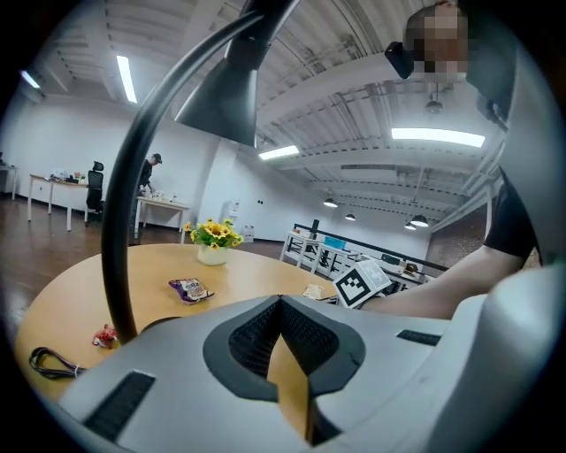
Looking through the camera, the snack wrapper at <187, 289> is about 0.26m away.
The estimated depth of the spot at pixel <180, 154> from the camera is 2.50m.
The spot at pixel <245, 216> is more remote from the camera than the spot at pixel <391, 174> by 1.71m.
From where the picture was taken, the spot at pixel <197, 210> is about 3.13m away.
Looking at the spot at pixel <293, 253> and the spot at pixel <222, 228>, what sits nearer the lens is the spot at pixel <222, 228>.
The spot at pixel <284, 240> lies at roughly 5.54m from the camera.
